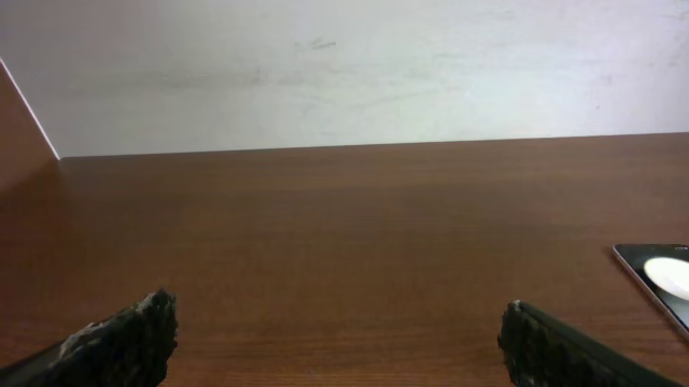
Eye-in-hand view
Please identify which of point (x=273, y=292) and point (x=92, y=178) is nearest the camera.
Point (x=273, y=292).
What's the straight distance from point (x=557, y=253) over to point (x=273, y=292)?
29.1 cm.
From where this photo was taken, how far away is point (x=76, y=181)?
56.9 cm.
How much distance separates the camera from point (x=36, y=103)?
60.3 cm.
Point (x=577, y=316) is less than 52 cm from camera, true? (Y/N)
Y.
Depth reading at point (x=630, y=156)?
53.2 cm.
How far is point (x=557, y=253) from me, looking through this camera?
35.9 cm.
